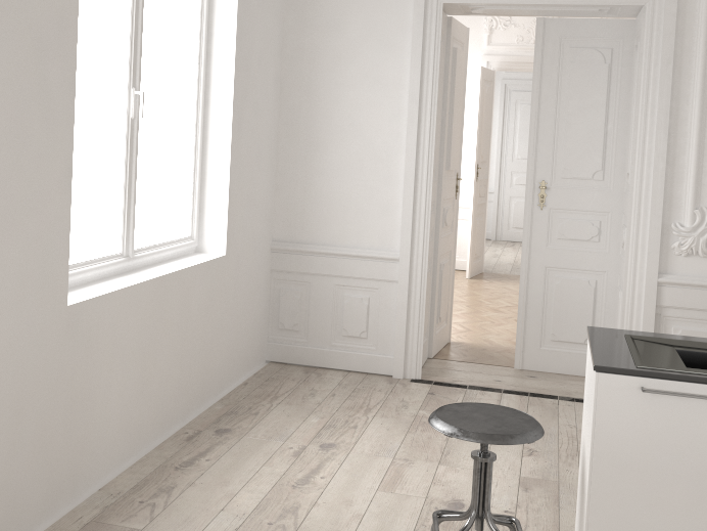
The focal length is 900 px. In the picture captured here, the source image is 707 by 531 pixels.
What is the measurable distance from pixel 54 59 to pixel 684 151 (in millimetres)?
3779

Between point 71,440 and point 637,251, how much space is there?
3.51 metres

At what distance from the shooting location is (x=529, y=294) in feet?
20.7

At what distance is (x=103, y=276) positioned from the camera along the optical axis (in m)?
4.16

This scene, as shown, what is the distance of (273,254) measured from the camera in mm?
6046

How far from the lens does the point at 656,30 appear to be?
17.6ft

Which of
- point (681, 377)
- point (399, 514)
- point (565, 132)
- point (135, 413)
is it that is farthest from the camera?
point (565, 132)

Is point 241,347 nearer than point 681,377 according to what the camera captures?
No

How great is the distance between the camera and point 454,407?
3360 millimetres

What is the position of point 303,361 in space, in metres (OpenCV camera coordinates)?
(-0.33, 0.63, 6.09)

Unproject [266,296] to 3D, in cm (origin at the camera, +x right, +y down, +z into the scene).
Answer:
(-58, 20, 603)

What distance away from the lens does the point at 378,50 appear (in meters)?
5.74

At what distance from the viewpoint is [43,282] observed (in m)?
3.31

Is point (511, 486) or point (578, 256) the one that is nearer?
point (511, 486)

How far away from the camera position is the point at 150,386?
14.3ft

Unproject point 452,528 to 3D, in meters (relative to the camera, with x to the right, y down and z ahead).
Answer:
(0.39, 1.04, 3.74)

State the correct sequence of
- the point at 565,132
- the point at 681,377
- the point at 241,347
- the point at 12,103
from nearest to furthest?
1. the point at 681,377
2. the point at 12,103
3. the point at 241,347
4. the point at 565,132

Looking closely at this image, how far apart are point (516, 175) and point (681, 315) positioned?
9222mm

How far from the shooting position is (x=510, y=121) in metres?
14.5

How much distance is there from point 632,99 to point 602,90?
434mm

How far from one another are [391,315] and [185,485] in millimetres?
2275

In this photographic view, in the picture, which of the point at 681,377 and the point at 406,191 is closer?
the point at 681,377

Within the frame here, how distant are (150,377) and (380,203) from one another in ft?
6.97
